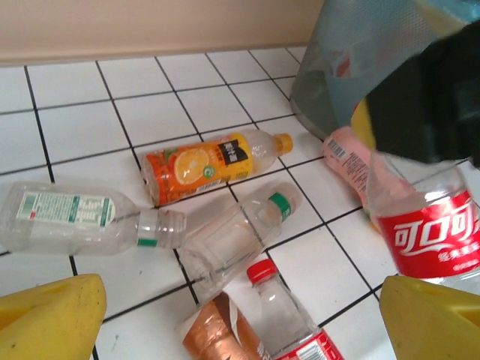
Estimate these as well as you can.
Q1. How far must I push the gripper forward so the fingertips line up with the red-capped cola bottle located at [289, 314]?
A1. 129 millimetres

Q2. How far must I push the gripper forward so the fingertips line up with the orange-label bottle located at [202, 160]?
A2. 250 millimetres

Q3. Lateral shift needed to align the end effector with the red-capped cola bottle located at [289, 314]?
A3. 46 millimetres to the right

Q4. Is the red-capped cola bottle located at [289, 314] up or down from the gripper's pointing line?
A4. down

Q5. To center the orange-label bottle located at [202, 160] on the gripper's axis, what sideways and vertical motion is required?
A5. 44 millimetres to the left, 59 millimetres down

